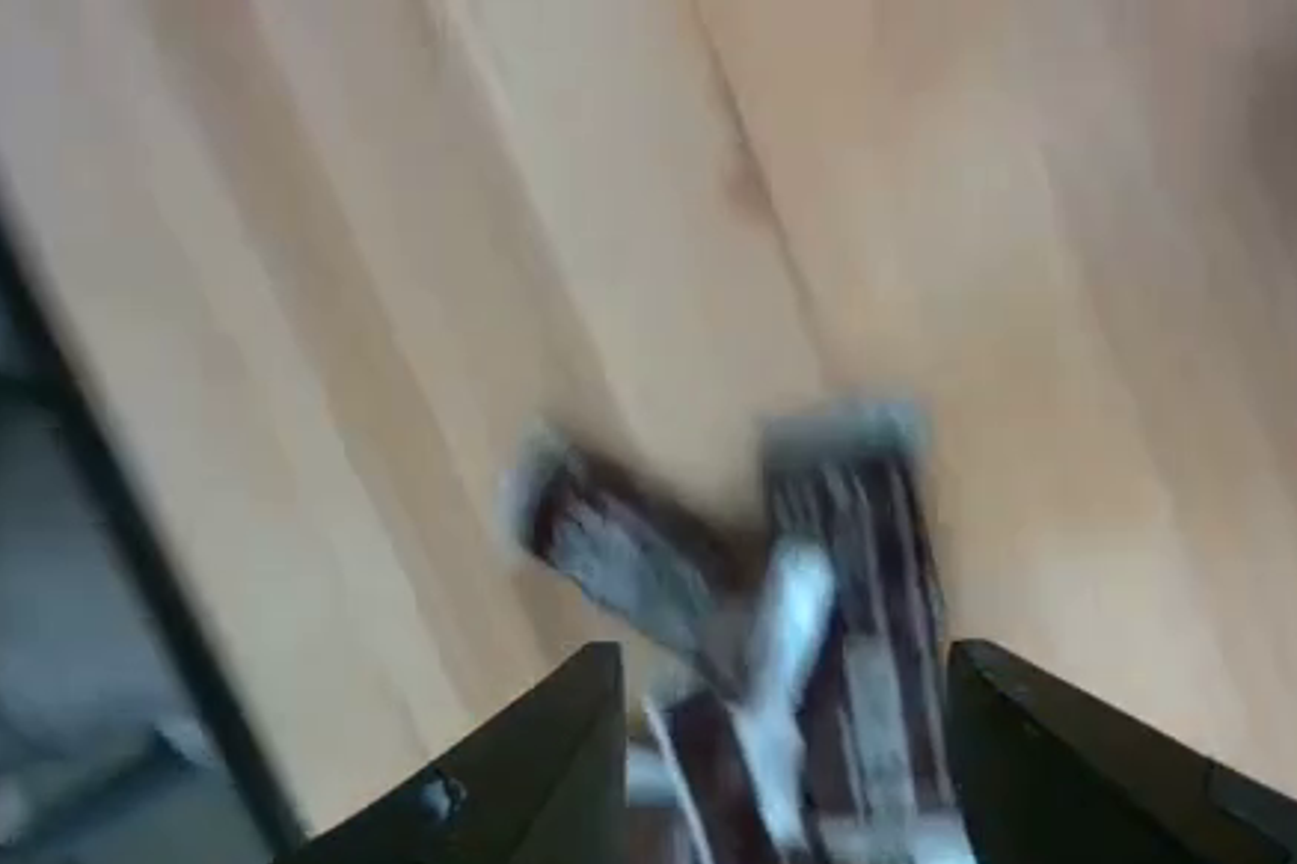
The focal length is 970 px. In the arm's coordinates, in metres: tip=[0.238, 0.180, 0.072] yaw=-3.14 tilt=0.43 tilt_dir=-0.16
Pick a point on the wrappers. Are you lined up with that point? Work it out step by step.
Wrappers: pixel (785, 714)
Where the gripper would land: (956, 522)
Gap right in the image ≈ -0.027 m
Gap up in the image ≈ -0.038 m
Image right, in the arm's axes = (cos(yaw), sin(yaw)) = (cos(-3.14), sin(-3.14)) = (-1.000, -0.002)
Image up, in the arm's axes = (-sin(yaw), cos(yaw)) = (0.002, -1.000)
Move = gap right * image right + gap up * image up = -0.027 * (-1.000, -0.002) + (-0.038) * (0.002, -1.000) = (0.027, 0.038) m
New position = tip + move = (0.238, 0.180) + (0.027, 0.038) = (0.265, 0.218) m
Length of the move = sqrt(0.027^2 + 0.038^2) = 0.047 m
Lined up (within 0.02 m)? 0.047 >= 0.02, so no
